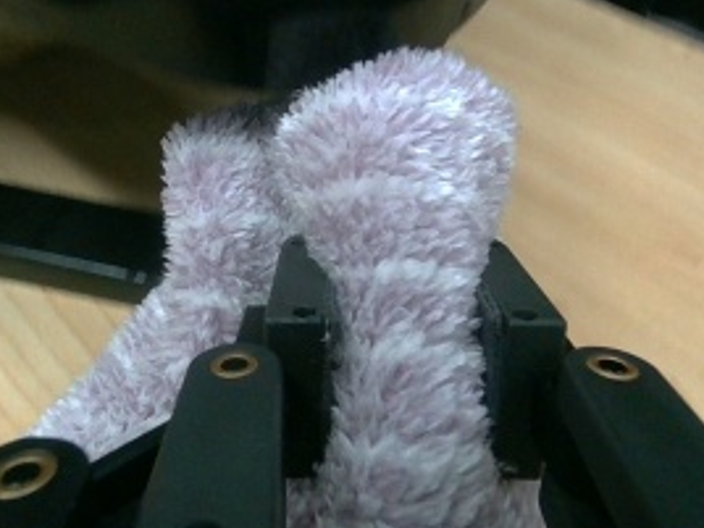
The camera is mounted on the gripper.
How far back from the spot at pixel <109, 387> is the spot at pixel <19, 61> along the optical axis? Approximately 5.7 in.
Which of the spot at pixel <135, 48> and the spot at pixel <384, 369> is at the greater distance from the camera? The spot at pixel <135, 48> lies farther out.
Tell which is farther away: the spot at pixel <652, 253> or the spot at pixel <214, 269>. That would be the spot at pixel <652, 253>.
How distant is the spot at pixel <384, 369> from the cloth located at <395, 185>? My estimate is 1.2 in.
